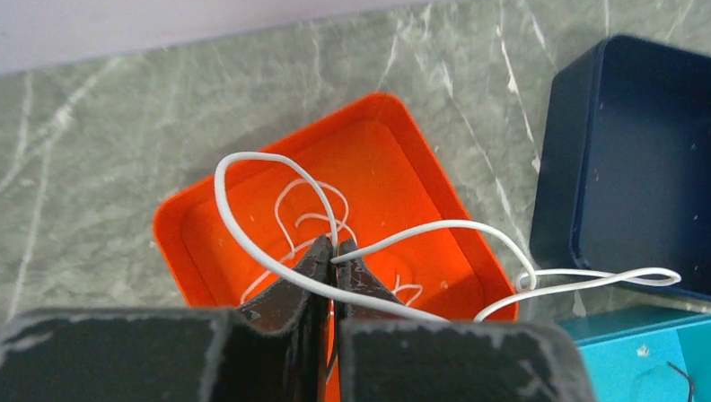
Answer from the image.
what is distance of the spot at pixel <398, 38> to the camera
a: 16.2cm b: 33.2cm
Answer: b: 33.2cm
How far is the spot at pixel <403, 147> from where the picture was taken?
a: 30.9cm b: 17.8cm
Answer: a: 30.9cm
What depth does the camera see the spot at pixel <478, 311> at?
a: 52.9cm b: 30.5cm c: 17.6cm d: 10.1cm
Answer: b: 30.5cm
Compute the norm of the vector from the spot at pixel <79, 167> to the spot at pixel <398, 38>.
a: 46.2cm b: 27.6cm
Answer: b: 27.6cm
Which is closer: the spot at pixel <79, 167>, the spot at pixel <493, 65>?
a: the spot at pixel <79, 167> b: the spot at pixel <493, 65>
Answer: a: the spot at pixel <79, 167>
